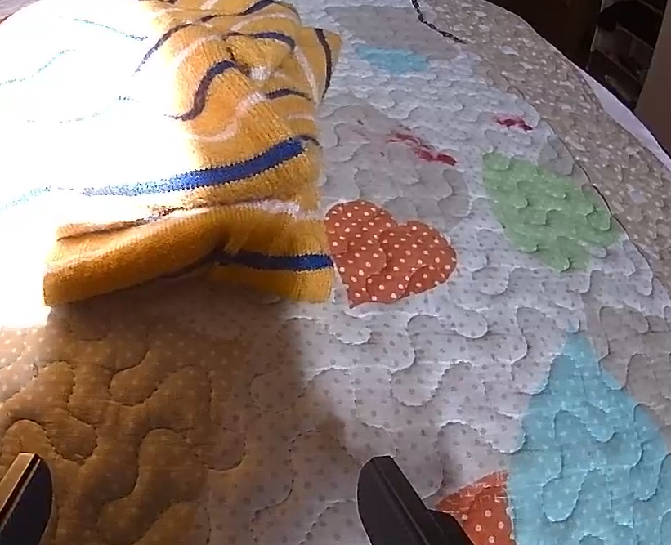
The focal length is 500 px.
> How long would a straight line from the striped yellow sweater seen at (97, 165) to the spot at pixel (485, 115) be? Give it in cm. Round it.
25
> Determine whether the spot at pixel (506, 518) is positioned at a distance of less than 20 centimetres from the camera.
yes
> The spot at pixel (485, 115) further away than the striped yellow sweater seen at (97, 165)?
yes
> Say the depth of the spot at pixel (627, 345). Give it in cm. Round it.
19
> Say the depth of the spot at pixel (5, 297). Give it in cm. Round it.
16
> What is the range offset of the spot at pixel (388, 170) behind the spot at pixel (504, 257)? Give it in cm. Round it.
3
